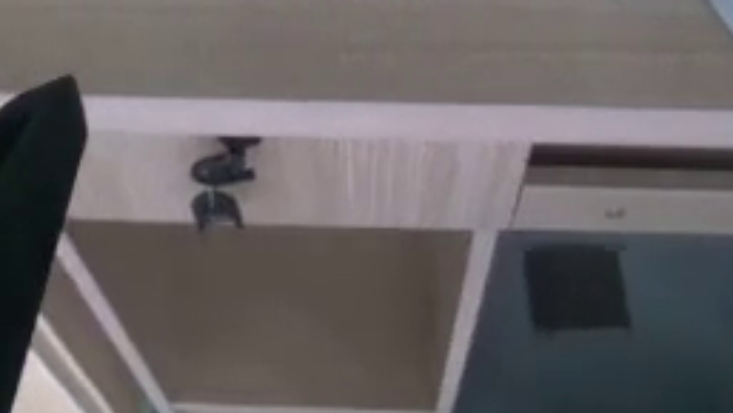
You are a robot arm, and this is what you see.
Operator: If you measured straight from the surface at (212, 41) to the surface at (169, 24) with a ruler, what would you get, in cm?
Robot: 2.3
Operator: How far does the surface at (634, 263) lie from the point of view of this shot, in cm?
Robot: 118.3
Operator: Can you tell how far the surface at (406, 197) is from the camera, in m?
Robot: 0.517
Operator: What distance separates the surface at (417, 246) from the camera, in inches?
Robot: 41.7
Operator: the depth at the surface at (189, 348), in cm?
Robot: 98.5
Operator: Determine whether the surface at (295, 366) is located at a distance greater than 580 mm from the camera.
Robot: Yes
